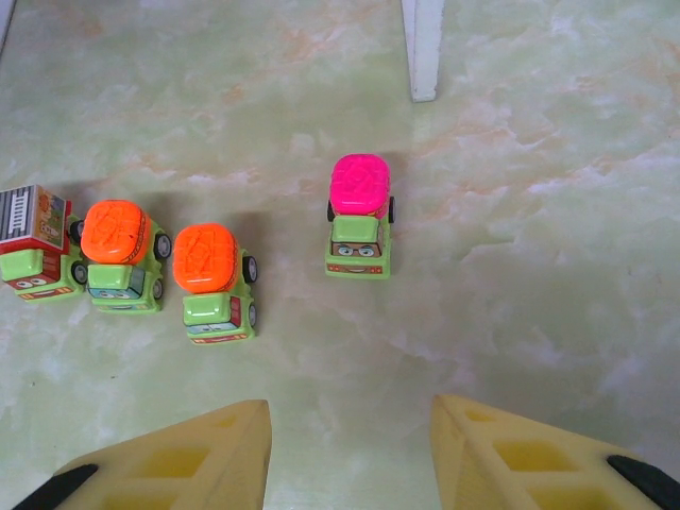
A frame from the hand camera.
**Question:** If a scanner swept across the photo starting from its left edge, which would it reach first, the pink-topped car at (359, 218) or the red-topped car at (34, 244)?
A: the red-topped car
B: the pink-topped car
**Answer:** A: the red-topped car

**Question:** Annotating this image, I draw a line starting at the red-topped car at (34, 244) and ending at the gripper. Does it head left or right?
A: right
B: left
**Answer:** A: right

